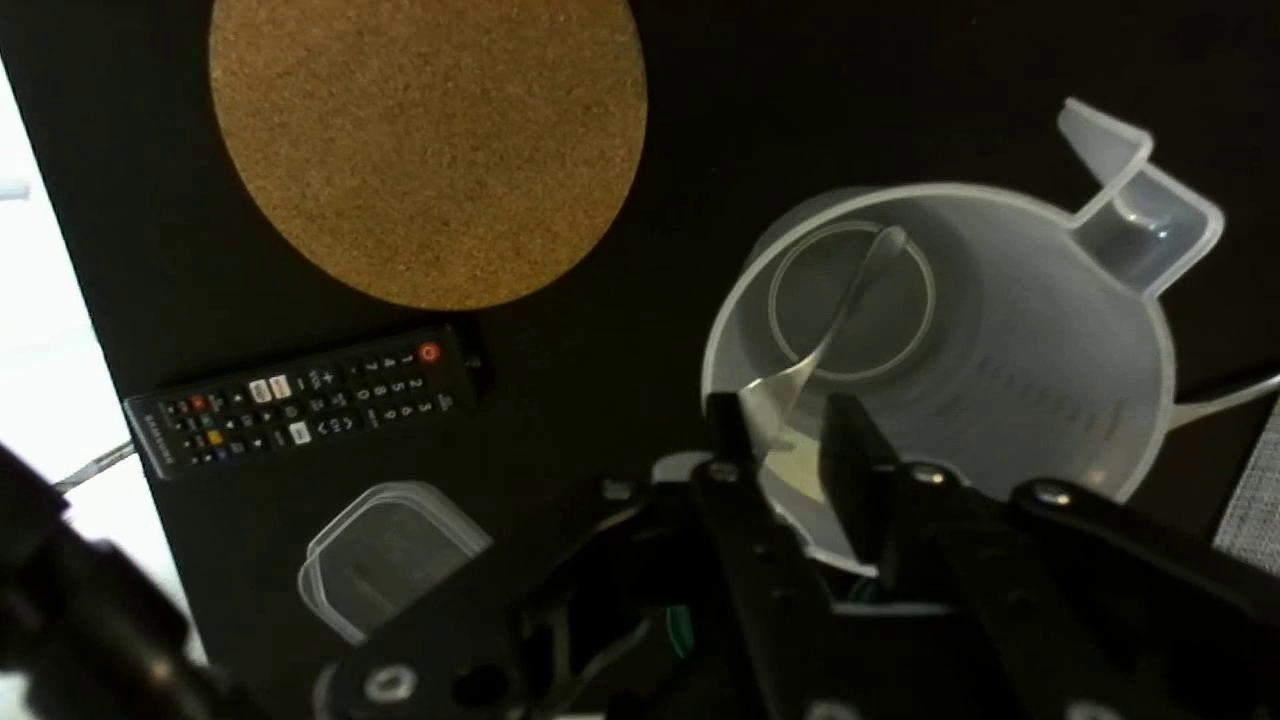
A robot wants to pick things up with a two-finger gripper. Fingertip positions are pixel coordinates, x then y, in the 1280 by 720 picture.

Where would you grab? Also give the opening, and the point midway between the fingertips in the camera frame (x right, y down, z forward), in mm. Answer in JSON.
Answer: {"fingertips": [[282, 334], [332, 455]], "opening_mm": 63, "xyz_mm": [-161, 16, 351]}

